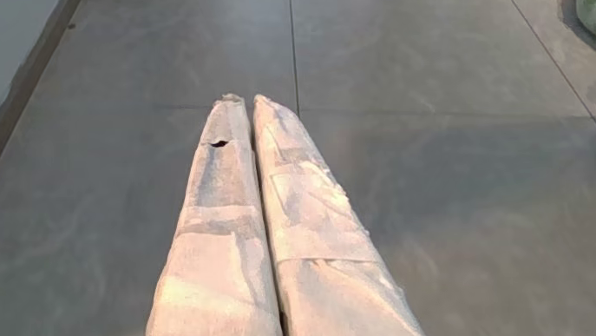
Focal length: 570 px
Give me the depth of pixel (520, 323). (in centimetres) No need to be exact.
90
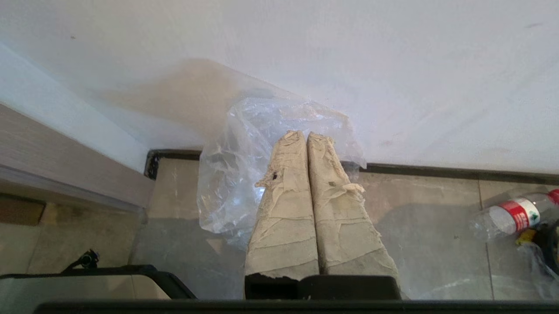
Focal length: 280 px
Give me the depth of pixel (177, 286). (in centimetres) No need to be exact.
47
